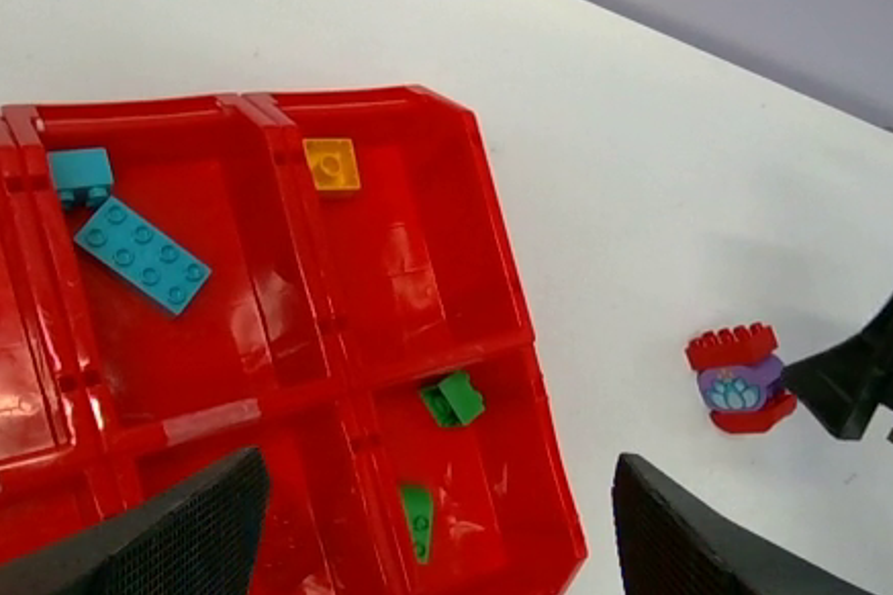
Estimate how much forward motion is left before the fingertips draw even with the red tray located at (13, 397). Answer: 15.8 cm.
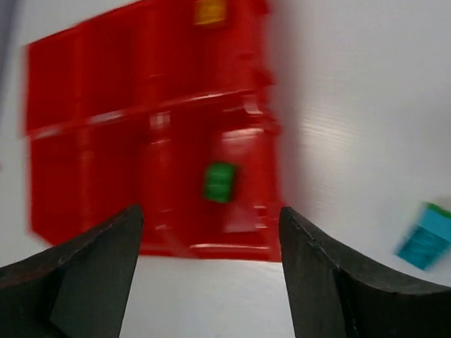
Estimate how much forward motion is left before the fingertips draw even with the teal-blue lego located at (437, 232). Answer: 6.1 cm.
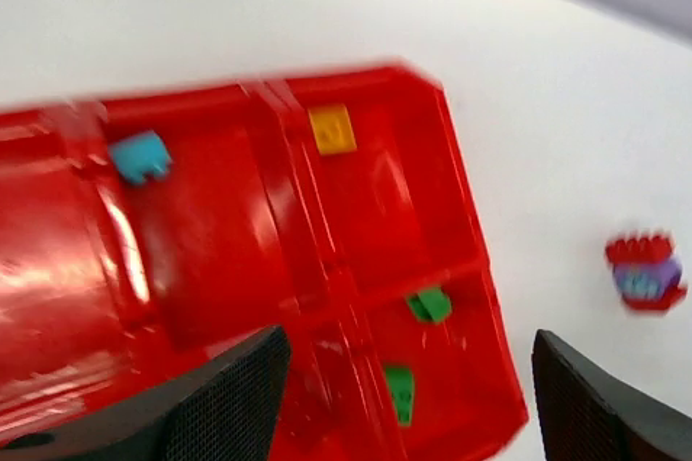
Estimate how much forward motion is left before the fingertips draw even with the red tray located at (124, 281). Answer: 11.4 cm.
